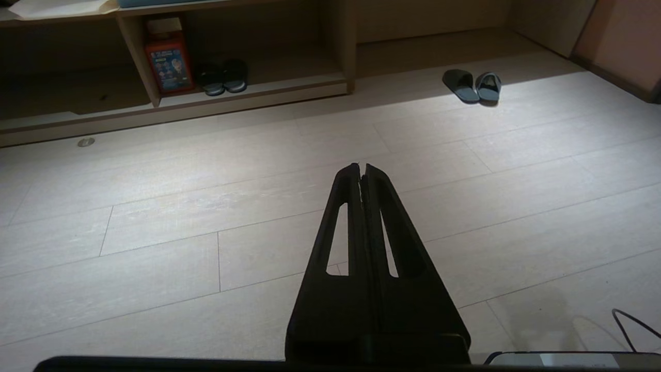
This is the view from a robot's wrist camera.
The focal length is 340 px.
### Can you tell if the spot at (116, 215) is more than 2 meters away from the camera? True or false?
False

### I'm wondering how far the spot at (116, 215) is from the spot at (624, 64). Answer in meters.
Approximately 2.107 meters

### Estimate the distance from the camera to the spot at (467, 266). Answer in meters.
Approximately 0.856 meters

